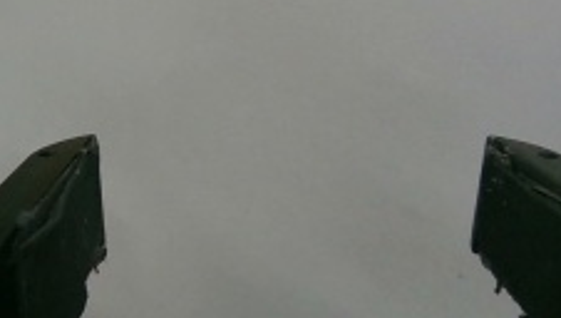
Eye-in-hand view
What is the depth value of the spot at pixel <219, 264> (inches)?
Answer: I'd estimate 7.3 in.
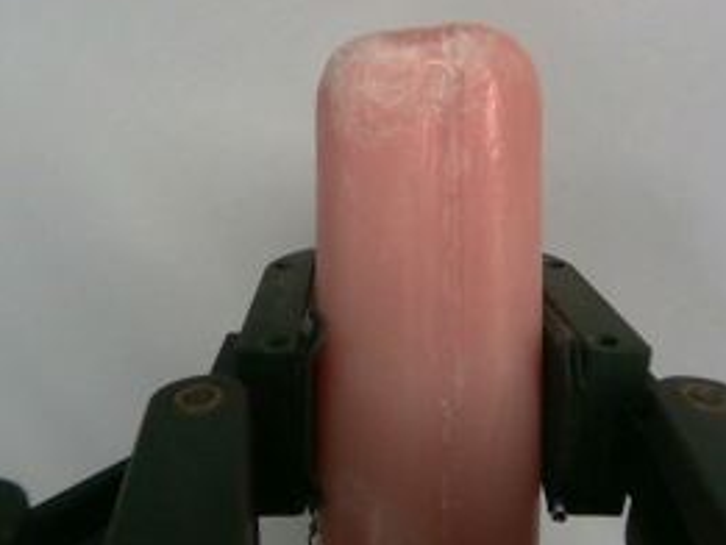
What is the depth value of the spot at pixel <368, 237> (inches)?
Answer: I'd estimate 2.9 in.
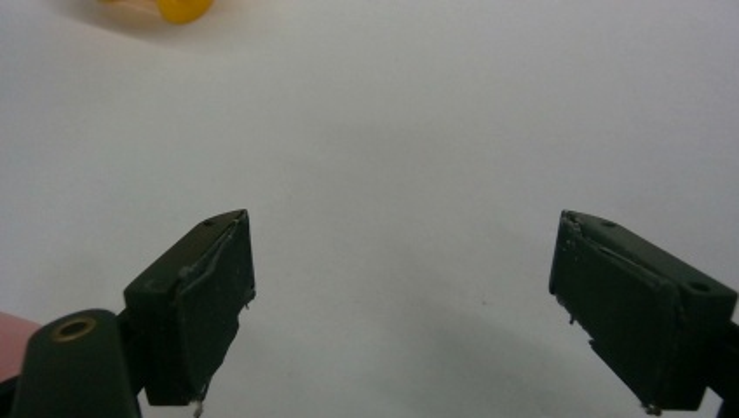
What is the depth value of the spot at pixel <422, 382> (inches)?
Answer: I'd estimate 5.1 in.
